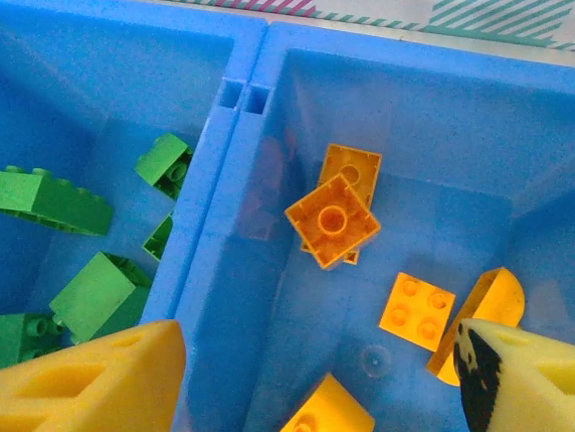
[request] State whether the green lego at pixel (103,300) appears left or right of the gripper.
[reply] left
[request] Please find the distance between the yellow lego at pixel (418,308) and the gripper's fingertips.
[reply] 0.127 m
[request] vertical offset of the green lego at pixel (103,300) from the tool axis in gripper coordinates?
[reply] 0.072 m down
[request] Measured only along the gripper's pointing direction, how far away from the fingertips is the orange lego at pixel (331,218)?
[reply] 0.083 m
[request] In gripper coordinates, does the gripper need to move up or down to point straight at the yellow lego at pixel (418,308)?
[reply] down
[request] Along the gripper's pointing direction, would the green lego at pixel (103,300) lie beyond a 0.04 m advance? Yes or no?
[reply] yes
